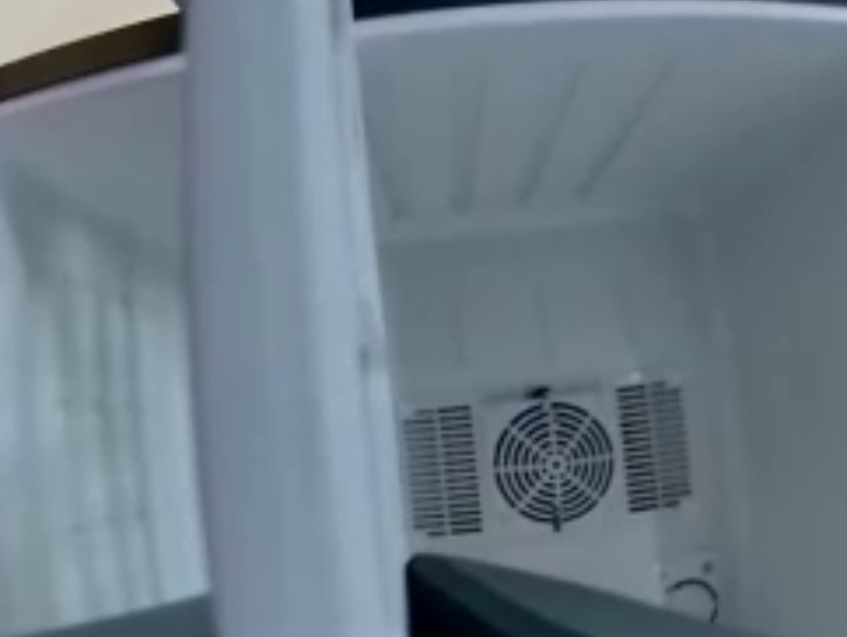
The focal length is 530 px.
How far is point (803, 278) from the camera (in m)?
0.250
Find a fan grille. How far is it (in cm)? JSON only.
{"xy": [551, 453], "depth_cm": 33.1}
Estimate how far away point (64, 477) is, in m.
0.216
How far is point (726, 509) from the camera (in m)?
0.323
